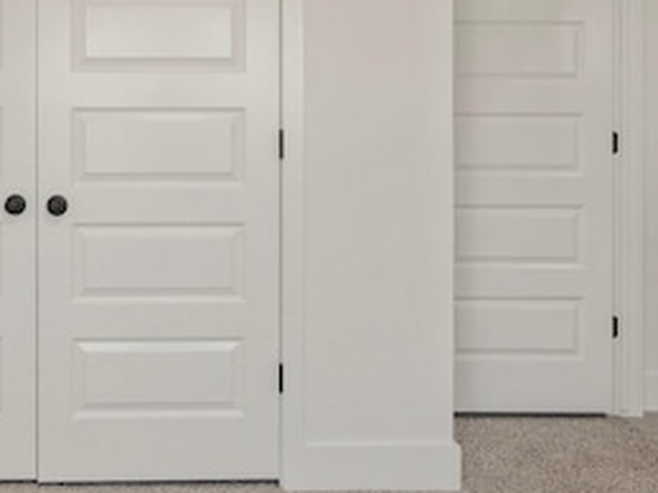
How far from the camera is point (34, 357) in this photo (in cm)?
267

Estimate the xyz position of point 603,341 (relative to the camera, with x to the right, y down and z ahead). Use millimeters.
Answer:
(1110, 372, 3698)

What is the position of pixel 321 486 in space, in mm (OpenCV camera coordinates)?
(-44, 770, 2830)

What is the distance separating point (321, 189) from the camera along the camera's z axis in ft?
8.96

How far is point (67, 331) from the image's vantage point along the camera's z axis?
268 centimetres

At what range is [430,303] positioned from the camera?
2.84 meters

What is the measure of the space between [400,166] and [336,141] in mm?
227

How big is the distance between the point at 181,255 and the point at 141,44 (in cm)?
72

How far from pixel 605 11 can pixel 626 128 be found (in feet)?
1.63

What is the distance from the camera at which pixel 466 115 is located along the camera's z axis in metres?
3.47

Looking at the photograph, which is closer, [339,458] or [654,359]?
[339,458]

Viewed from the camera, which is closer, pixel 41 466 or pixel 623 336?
pixel 41 466

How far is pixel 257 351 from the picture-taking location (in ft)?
9.17

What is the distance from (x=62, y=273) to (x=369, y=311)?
103 cm

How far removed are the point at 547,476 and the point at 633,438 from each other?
0.61m

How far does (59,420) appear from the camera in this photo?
271cm

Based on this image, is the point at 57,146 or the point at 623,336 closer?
the point at 57,146

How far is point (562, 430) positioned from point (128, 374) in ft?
5.83

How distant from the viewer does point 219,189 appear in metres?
2.70

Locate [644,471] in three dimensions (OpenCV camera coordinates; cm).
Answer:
(105, 75, 314)

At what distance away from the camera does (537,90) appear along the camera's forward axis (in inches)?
138
